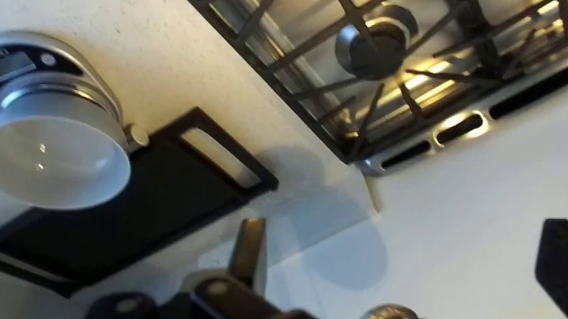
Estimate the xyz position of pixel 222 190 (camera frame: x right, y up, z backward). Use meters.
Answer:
(-0.107, -0.054, -0.889)

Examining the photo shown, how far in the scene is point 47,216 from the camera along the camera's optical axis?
864 mm

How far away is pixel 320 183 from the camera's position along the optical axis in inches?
36.35

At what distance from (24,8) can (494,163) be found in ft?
2.315

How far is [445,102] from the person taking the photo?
2.702ft

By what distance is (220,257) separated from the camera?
1025 millimetres

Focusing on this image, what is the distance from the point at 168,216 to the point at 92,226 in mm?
132

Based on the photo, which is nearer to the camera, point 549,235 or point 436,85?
point 549,235

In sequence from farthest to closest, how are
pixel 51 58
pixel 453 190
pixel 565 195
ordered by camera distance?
pixel 453 190, pixel 565 195, pixel 51 58

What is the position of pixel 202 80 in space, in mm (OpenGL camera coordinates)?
(-113, 111, -718)

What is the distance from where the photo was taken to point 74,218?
0.883 m

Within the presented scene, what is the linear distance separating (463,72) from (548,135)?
16.8 cm

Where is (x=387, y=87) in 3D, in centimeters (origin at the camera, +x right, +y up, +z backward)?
(16.4, 11.4, -79.9)

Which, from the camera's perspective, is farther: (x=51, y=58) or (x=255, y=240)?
(x=51, y=58)

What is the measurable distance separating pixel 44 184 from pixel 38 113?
0.139 m

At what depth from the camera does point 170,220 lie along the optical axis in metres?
0.932

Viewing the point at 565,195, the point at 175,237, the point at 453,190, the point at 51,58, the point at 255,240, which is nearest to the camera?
the point at 255,240

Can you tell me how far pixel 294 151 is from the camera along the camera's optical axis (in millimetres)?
852

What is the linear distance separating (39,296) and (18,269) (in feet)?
0.381

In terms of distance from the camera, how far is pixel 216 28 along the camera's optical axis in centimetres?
64.2

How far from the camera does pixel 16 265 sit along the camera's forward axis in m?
0.966

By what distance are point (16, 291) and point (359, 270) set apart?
26.98 inches
